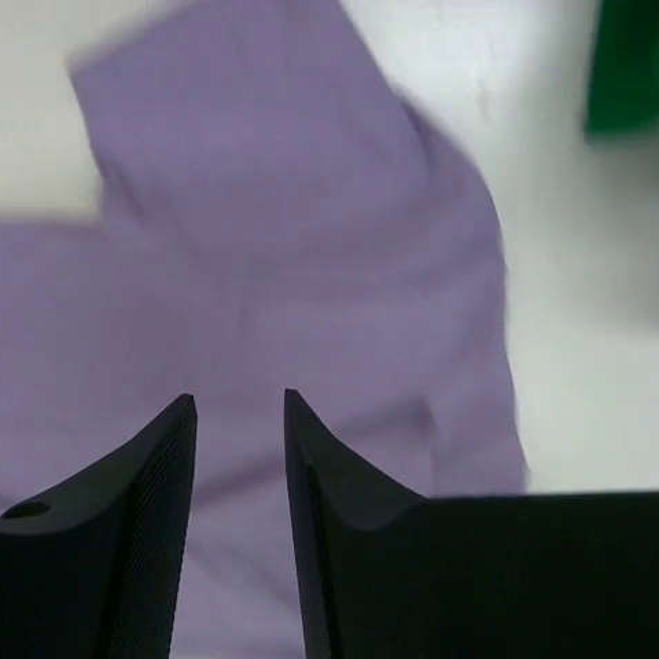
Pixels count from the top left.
[request] On which side, left or right, of the fingers is the green cloth at column 643, row 61? Format: JSON
[reply] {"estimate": "right"}
[request] right shift needed to reach the purple cloth at column 295, row 236? Format: JSON
[reply] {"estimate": true}
[request] What distance along the pointing axis separates the jaws from the green cloth at column 643, row 61 in m? Round it. Format: JSON
[reply] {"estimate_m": 0.18}
